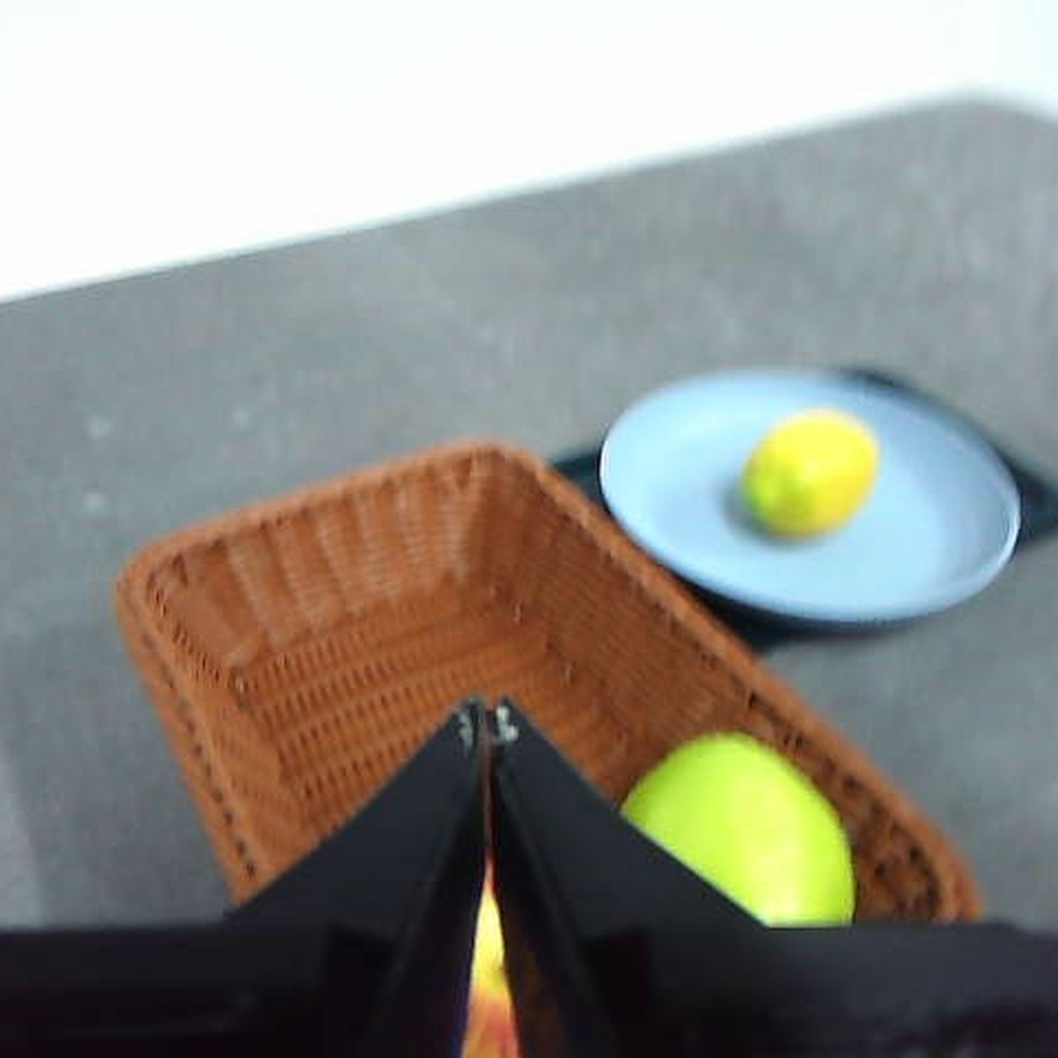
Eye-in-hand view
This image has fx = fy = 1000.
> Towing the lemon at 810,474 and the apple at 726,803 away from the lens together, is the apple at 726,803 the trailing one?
yes
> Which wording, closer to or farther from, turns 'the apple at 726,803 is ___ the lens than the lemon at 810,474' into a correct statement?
closer to
